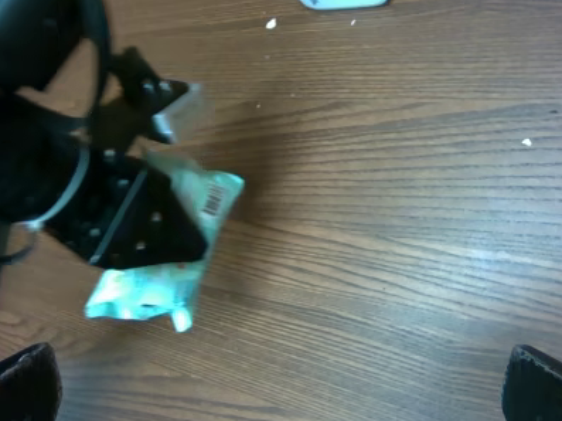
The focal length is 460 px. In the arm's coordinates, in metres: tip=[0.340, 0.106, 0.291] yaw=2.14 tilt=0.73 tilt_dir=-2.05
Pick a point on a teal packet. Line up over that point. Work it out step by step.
Teal packet: pixel (149, 292)
Spot straight below the gripper: (437, 309)
Offset right in the image ~ -0.203 m
Offset up in the image ~ 0.013 m
Image right, in the arm's axes = (cos(yaw), sin(yaw)) = (cos(2.14), sin(2.14)) = (-0.539, 0.842)
Image up, in the arm's axes = (-sin(yaw), cos(yaw)) = (-0.842, -0.539)
Move = offset right * image right + offset up * image up = -0.203 * (-0.539, 0.842) + 0.013 * (-0.842, -0.539) = (0.098, -0.178) m
New position = tip + move = (0.340, 0.106) + (0.098, -0.178) = (0.438, -0.072) m
Distance to move = sqrt(0.098**2 + (-0.178)**2) = 0.203 m
Lined up before moving (within 0.02 m)? 0.203 >= 0.02, so no
